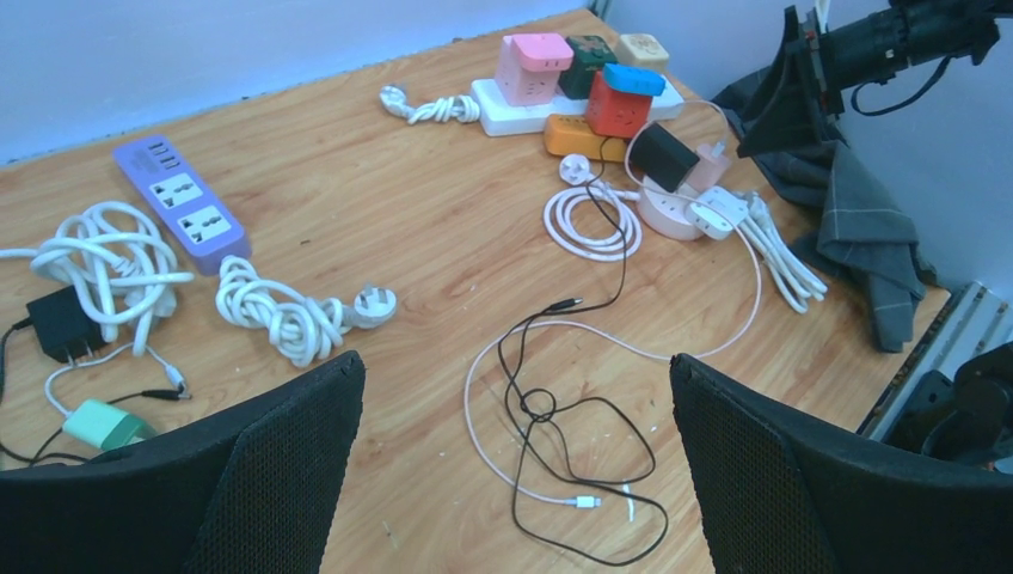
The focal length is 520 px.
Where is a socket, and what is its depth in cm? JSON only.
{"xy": [173, 190], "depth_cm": 47.1}
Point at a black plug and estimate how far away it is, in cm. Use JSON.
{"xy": [68, 334], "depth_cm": 38.6}
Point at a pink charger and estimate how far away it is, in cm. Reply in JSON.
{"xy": [536, 54], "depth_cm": 58.0}
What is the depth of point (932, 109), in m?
0.643
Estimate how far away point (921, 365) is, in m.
0.589
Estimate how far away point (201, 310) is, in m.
0.446
